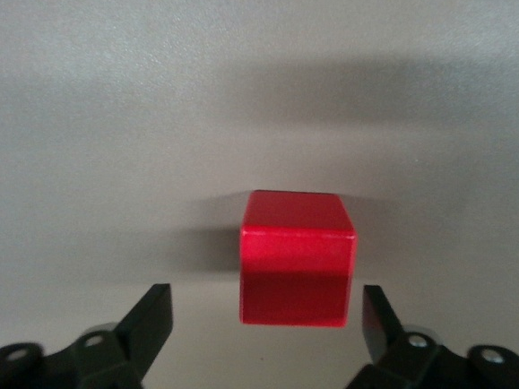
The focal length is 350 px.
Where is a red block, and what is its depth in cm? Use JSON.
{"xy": [298, 234], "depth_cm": 15.2}
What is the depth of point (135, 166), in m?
0.193
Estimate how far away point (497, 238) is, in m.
0.207
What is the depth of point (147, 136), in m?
0.188
